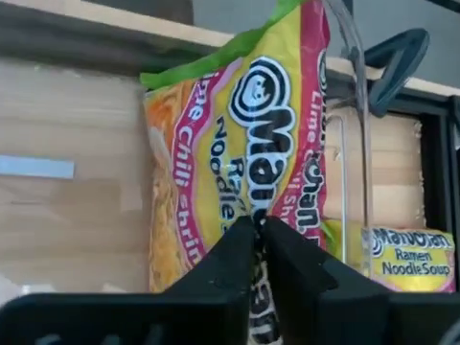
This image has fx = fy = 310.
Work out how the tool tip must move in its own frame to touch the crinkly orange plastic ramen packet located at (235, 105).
Left: 0.9 centimetres, up: 3.8 centimetres, forward: 2.6 centimetres

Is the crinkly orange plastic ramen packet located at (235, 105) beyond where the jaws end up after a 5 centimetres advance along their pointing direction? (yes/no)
No

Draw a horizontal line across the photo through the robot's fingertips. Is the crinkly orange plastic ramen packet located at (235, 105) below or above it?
Above

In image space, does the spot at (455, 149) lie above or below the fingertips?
Above

